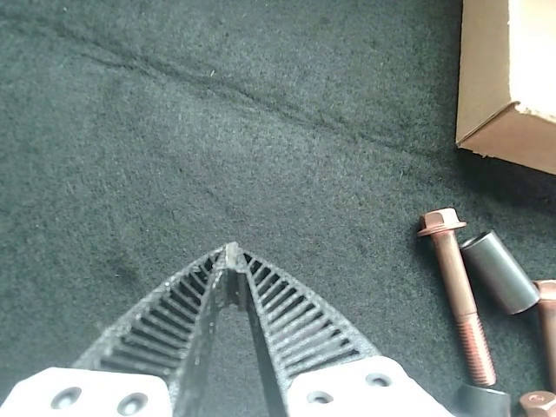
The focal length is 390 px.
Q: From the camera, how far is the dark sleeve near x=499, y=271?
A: 171 millimetres
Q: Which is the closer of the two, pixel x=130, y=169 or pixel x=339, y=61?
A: Pixel x=130, y=169
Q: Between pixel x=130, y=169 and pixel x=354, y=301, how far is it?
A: 106 millimetres
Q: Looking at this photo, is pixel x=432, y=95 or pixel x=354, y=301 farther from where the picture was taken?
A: Pixel x=432, y=95
